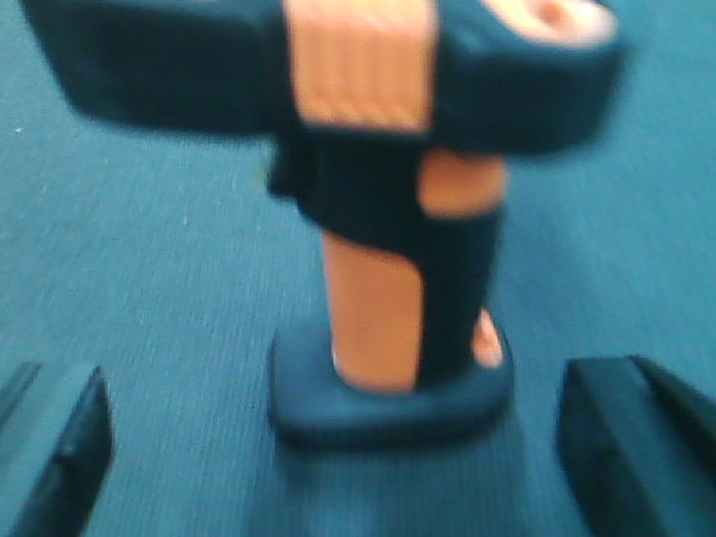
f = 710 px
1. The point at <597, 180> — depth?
about 29.7 cm
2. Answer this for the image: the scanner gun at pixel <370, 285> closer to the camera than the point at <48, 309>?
yes
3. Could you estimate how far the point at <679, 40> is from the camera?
about 35.4 cm
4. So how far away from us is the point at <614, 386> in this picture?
about 10.0 cm
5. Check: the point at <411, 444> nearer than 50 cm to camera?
yes
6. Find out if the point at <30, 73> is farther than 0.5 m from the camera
no
